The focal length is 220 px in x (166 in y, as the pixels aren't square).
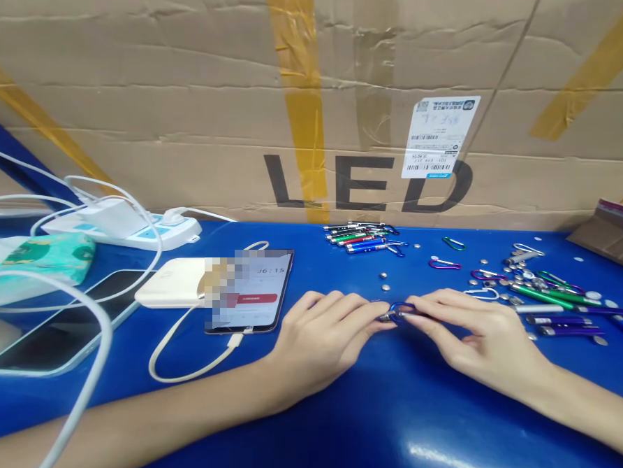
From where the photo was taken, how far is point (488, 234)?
0.368 meters

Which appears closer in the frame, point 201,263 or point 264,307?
point 264,307

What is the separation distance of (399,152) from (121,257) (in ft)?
1.649

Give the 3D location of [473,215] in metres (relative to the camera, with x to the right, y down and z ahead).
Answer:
(0.295, -0.045, 0.364)

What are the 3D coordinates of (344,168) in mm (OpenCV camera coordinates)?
(54, -137, 351)

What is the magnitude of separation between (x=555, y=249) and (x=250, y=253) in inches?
19.86

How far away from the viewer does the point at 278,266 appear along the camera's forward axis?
1.059ft

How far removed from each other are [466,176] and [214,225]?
478mm

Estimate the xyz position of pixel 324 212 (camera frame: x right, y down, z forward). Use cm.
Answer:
(2.6, -5.5, 42.3)

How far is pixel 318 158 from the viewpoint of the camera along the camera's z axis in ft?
1.140

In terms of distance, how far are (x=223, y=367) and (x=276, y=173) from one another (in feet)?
1.125

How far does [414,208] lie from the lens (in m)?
0.376

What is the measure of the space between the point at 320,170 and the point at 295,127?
8.0cm

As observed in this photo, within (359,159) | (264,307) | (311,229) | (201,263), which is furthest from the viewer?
(311,229)

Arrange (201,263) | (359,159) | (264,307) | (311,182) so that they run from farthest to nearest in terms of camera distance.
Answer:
(311,182), (359,159), (201,263), (264,307)

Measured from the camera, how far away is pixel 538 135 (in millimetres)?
253

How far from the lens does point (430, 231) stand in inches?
15.38

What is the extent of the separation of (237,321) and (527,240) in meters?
0.486

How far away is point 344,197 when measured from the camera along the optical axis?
0.391 metres

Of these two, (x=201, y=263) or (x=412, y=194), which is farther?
(x=412, y=194)

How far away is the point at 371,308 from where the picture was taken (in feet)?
0.545

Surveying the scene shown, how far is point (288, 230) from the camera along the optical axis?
0.440 meters
